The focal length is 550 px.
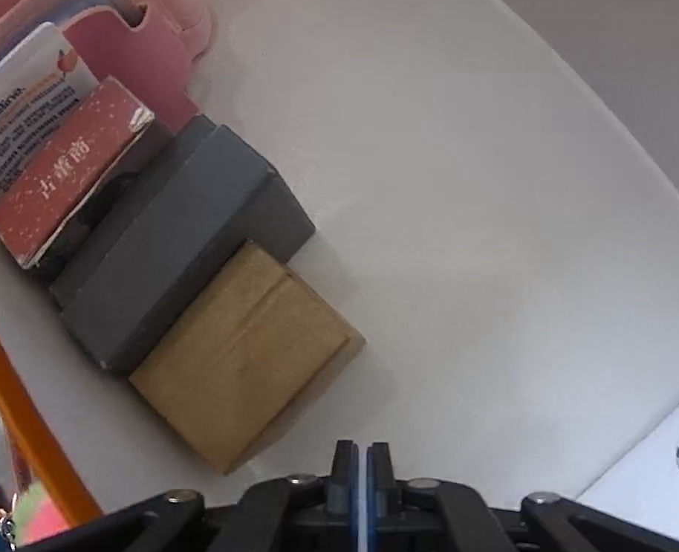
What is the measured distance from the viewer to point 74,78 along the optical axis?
145 millimetres

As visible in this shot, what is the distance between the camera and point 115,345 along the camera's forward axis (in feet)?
0.465

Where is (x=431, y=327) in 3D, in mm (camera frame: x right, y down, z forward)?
(33, 19, 201)

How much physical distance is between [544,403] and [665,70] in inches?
4.98

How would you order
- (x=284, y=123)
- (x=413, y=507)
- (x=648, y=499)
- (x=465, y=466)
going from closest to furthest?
(x=413, y=507) → (x=648, y=499) → (x=465, y=466) → (x=284, y=123)

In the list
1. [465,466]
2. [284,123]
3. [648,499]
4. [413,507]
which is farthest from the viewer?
[284,123]

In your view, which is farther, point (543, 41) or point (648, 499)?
point (543, 41)

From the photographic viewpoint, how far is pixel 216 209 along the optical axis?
0.144m

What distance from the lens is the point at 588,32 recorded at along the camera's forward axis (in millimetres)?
175

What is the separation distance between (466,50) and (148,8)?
12.7 centimetres

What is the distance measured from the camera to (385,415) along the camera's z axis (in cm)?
19.9

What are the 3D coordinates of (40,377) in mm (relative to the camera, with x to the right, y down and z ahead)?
(-80, 25, 132)

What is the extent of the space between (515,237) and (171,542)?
16.7cm

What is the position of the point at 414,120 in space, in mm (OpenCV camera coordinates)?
(29, -62, 215)

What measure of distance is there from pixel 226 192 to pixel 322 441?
0.340 feet

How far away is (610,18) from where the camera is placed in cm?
15.9

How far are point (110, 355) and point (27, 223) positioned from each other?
45mm

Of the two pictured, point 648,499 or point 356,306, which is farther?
point 356,306

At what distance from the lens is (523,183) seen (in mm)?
205

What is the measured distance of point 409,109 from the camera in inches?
8.49

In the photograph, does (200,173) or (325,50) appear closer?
(200,173)

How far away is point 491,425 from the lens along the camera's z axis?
0.635 feet

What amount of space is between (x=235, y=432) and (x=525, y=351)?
11.0 cm
